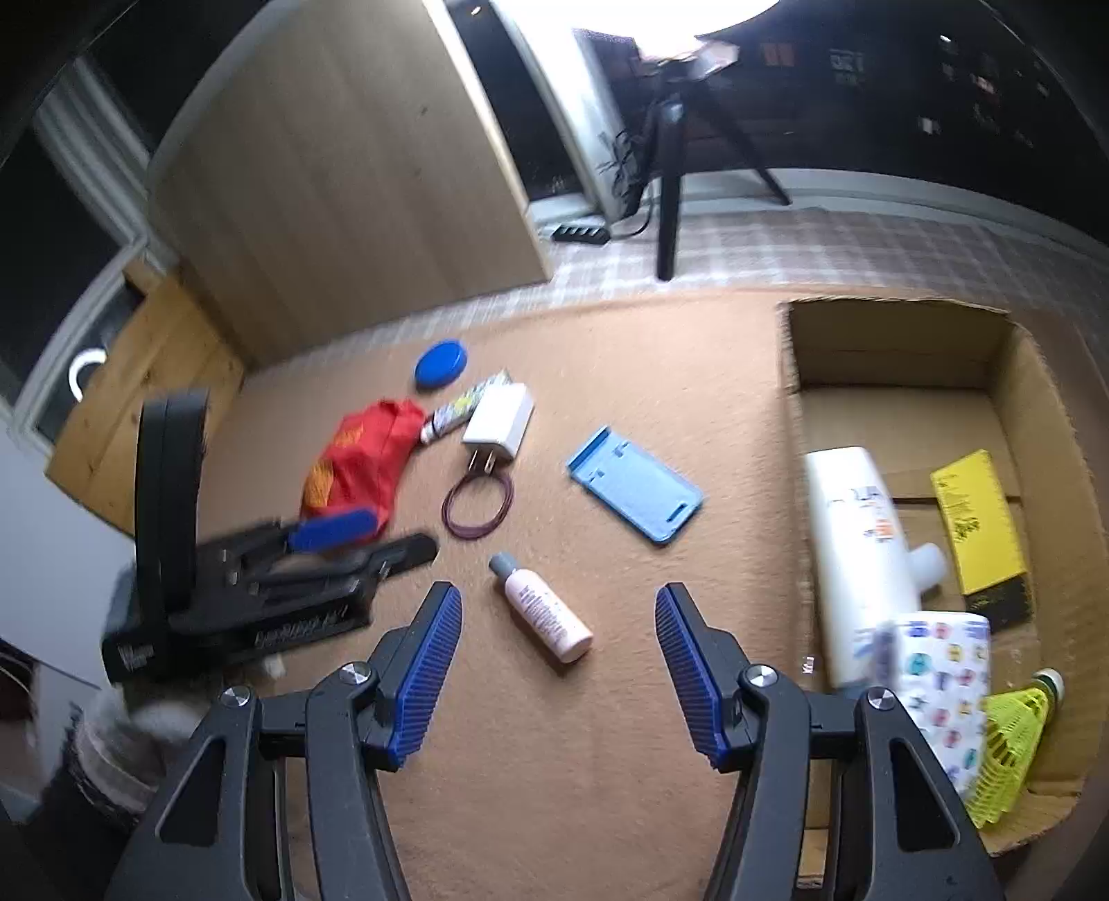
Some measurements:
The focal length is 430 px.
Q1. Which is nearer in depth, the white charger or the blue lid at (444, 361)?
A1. the white charger

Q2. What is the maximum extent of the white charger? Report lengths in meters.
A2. 0.054 m

